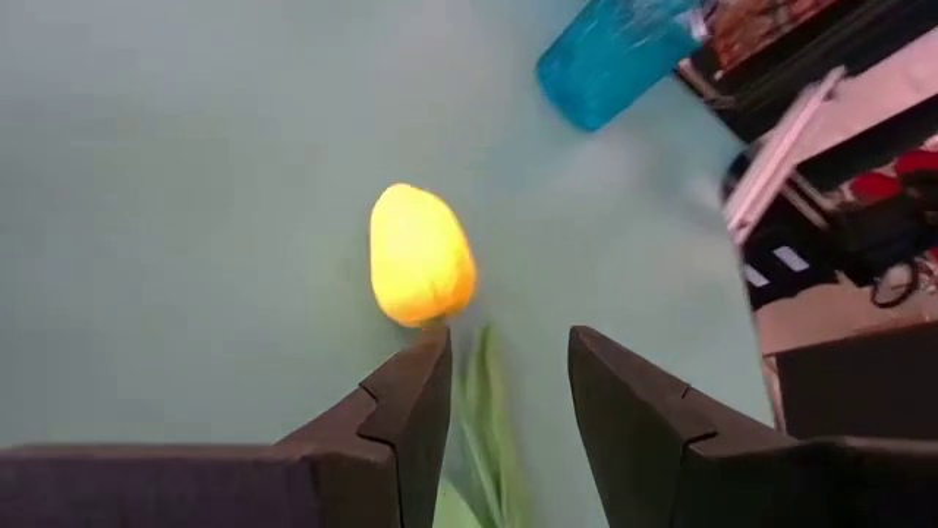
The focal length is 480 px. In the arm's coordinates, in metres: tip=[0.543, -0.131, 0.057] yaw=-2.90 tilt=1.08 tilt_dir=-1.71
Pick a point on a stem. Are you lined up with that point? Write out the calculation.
Stem: at (478, 426)
Going straight down, the gripper lands at: (401, 416)
Offset right in the picture ≈ 0.027 m
Offset up in the picture ≈ 0.002 m
Picture right, in the arm's axes = (cos(yaw), sin(yaw)) = (cos(-2.90), sin(-2.90)) = (-0.971, -0.239)
Picture up, in the arm's axes = (-sin(yaw), cos(yaw)) = (0.239, -0.971)
Move = offset right * picture right + offset up * picture up = 0.027 * (-0.971, -0.239) + 0.002 * (0.239, -0.971) = (-0.026, -0.008) m
Target = tip + move = (0.543, -0.131) + (-0.026, -0.008) = (0.517, -0.139) m
Length of the move = sqrt((-0.026)^2 + (-0.008)^2) = 0.027 m
Lined up (within 0.02 m)? 0.027 >= 0.02, so no
